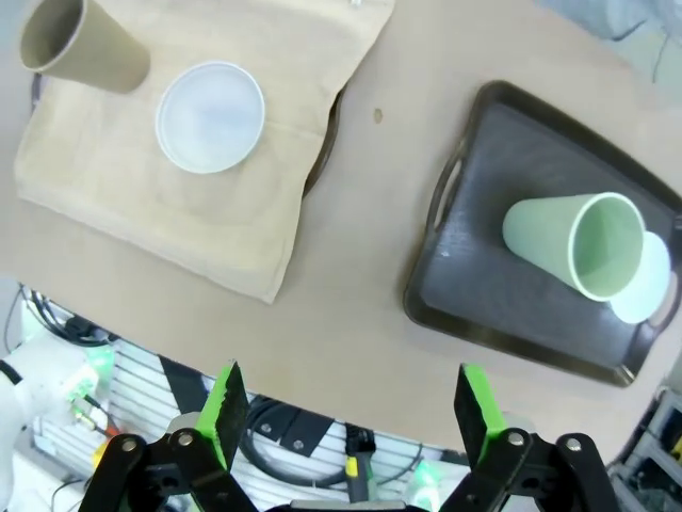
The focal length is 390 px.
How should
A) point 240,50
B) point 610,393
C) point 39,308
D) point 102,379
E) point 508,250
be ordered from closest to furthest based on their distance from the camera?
point 240,50 → point 508,250 → point 610,393 → point 39,308 → point 102,379

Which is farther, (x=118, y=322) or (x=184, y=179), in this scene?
(x=118, y=322)

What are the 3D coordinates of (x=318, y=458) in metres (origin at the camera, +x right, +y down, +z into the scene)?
(-0.043, 0.348, 0.640)

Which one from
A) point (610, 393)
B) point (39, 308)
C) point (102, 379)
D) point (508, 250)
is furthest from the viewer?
point (102, 379)

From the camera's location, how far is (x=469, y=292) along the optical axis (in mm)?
433

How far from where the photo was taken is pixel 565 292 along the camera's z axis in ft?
1.425

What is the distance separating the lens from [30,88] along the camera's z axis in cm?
37.9

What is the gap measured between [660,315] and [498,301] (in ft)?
0.991

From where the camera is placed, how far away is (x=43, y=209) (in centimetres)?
41.5

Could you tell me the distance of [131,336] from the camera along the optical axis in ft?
1.469

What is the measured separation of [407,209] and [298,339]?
0.195 meters

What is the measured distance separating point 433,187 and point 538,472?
36.6cm

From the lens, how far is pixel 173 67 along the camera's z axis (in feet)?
1.250

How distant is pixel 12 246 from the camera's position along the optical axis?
0.424 metres

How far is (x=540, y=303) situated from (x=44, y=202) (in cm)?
66.4

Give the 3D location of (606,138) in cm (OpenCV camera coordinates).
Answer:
(34.4, -16.4, 40.1)

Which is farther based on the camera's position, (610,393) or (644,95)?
(610,393)

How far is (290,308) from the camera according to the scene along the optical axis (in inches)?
17.36

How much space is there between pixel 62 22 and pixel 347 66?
300mm

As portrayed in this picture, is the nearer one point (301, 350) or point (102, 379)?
point (301, 350)

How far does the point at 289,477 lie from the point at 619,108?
0.815 metres

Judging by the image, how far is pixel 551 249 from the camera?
0.954 ft

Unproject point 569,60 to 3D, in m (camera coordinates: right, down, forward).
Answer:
(0.289, -0.260, 0.383)
